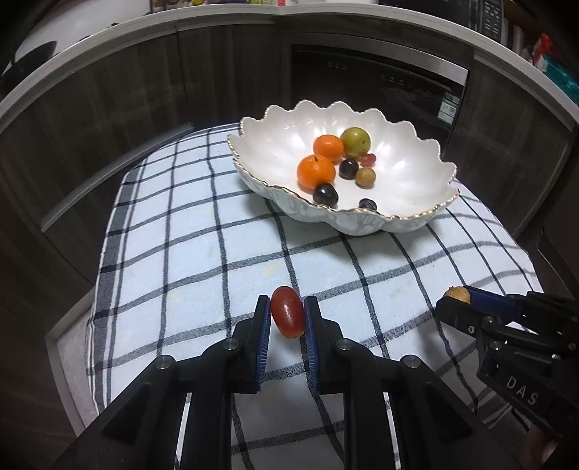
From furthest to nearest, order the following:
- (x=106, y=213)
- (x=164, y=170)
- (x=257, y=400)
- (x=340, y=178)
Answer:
1. (x=106, y=213)
2. (x=164, y=170)
3. (x=340, y=178)
4. (x=257, y=400)

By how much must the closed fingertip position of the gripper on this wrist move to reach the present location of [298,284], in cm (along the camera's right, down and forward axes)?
(1.1, -0.1, 6.2)

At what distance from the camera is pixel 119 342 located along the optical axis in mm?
144

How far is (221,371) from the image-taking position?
0.063 meters

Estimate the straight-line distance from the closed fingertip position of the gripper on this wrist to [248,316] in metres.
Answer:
0.057

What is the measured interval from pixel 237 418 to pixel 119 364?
0.112 meters

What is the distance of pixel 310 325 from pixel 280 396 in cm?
8.1

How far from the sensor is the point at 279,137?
0.303 metres

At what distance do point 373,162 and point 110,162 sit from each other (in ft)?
2.127

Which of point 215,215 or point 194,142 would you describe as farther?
point 194,142

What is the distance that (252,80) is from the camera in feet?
1.992

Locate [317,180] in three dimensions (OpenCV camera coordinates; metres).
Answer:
(0.035, -0.074, 0.241)

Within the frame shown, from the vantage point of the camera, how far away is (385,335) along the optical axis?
0.523ft

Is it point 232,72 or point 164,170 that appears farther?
point 232,72

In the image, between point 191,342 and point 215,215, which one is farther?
point 215,215

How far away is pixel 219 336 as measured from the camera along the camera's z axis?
0.160 metres

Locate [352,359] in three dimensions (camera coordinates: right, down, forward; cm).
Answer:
(2.3, 4.0, 6.9)

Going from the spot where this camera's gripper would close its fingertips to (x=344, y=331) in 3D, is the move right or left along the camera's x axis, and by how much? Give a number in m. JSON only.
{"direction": "right", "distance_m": 0.046}

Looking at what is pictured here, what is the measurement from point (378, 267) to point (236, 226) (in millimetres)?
151

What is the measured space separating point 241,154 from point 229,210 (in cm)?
6.6

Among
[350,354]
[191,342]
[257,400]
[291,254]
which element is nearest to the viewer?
[350,354]

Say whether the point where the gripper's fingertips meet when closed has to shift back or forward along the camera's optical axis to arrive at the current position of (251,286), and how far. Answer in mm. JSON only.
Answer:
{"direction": "forward", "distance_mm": 60}

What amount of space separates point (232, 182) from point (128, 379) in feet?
0.846

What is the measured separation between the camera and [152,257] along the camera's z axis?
0.664ft

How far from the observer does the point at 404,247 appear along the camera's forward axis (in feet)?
0.711

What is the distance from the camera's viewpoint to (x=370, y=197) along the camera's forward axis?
253 millimetres

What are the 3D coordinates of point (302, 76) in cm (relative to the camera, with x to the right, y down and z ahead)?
(5.7, -60.9, 62.3)
